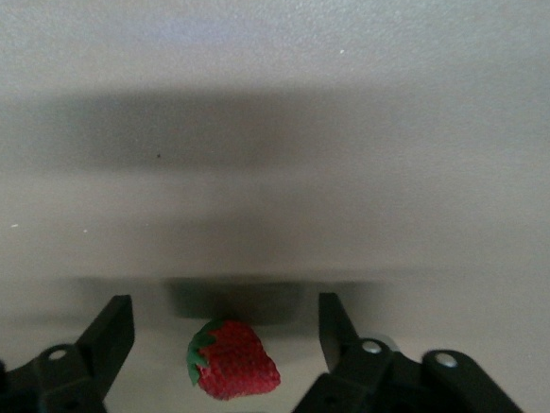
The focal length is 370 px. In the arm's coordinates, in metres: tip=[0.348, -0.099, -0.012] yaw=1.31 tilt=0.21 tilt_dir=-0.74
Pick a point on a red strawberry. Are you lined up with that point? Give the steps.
Red strawberry: pixel (229, 363)
Spot straight below the gripper: (227, 320)
Error right in the picture ~ 0.003 m
Error up in the picture ~ -0.005 m
Picture right, in the arm's axes = (cos(yaw), sin(yaw)) = (cos(1.31), sin(1.31)) = (0.258, 0.966)
Picture up, in the arm's axes = (-sin(yaw), cos(yaw)) = (-0.966, 0.258)
Move = error right * picture right + error up * picture up = 0.003 * (0.258, 0.966) + (-0.005) * (-0.966, 0.258) = (0.006, 0.002) m
Goal = tip + move = (0.348, -0.099) + (0.006, 0.002) = (0.354, -0.097) m
Length of the move = sqrt(0.006**2 + 0.002**2) = 0.006 m
Lined up (within 0.02 m)? 0.006 < 0.02, so yes
